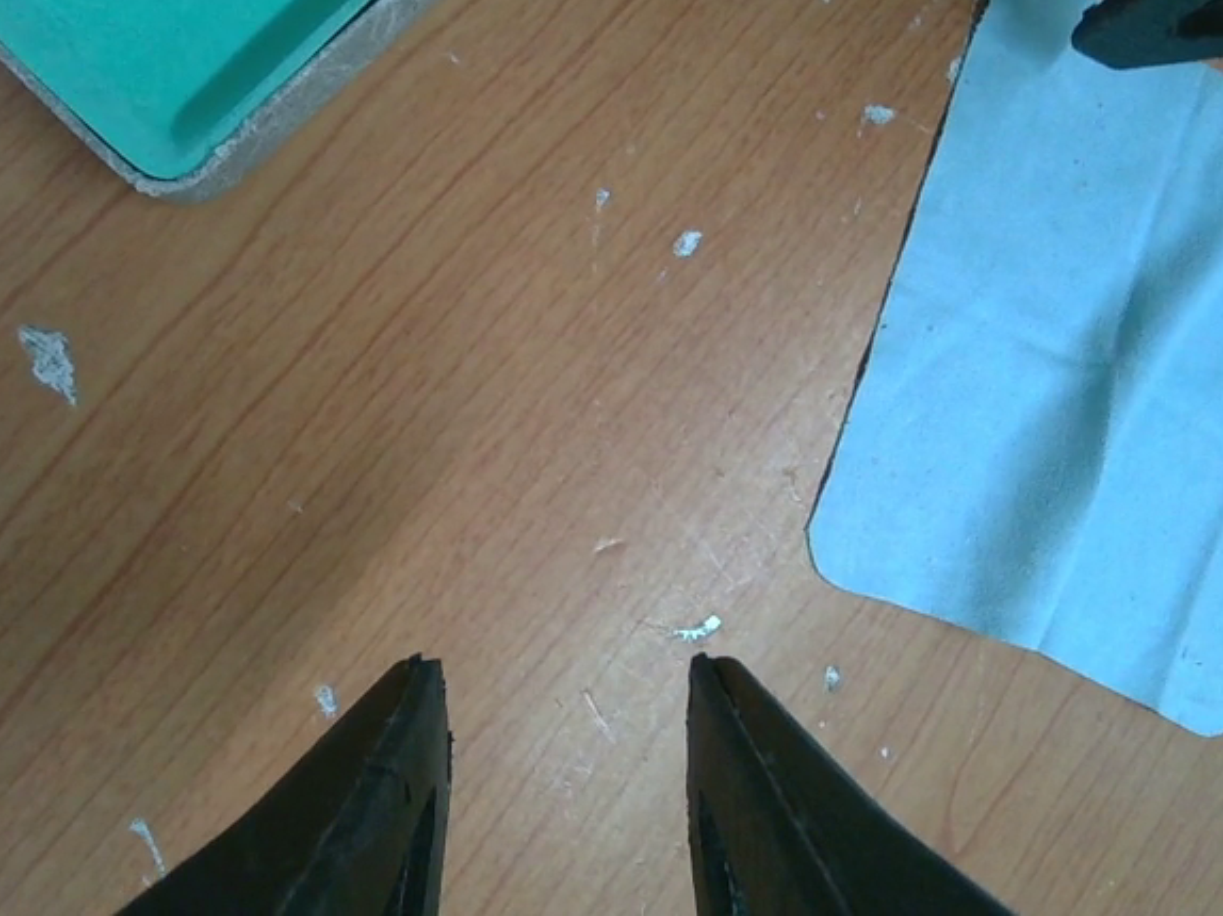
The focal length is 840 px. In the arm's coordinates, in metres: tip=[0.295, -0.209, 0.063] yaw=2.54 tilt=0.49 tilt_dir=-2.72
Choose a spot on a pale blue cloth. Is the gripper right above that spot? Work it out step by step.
Pale blue cloth: at (1034, 488)
Going straight down, the gripper lands at: (485, 597)
Gap right in the image ~ 0.118 m
Gap up in the image ~ 0.015 m
Image right, in the arm's axes = (cos(yaw), sin(yaw)) = (cos(2.54), sin(2.54)) = (-0.824, 0.566)
Image up, in the arm's axes = (-sin(yaw), cos(yaw)) = (-0.566, -0.824)
Move = gap right * image right + gap up * image up = 0.118 * (-0.824, 0.566) + 0.015 * (-0.566, -0.824) = (-0.106, 0.054) m
Goal = tip + move = (0.295, -0.209) + (-0.106, 0.054) = (0.189, -0.155) m
Length of the move = sqrt((-0.106)**2 + 0.054**2) = 0.119 m
Lined up (within 0.02 m)? 0.119 >= 0.02, so no
